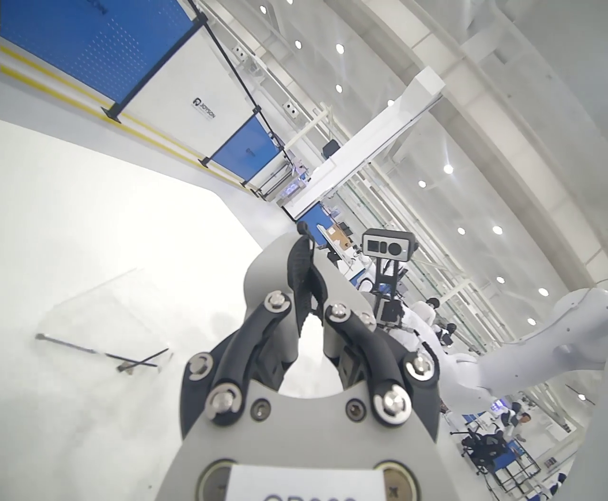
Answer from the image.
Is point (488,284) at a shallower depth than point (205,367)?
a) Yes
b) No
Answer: b)
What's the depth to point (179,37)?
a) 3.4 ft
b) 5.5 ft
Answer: b)
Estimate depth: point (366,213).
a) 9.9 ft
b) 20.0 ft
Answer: b)
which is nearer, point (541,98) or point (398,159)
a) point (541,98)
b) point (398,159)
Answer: a)
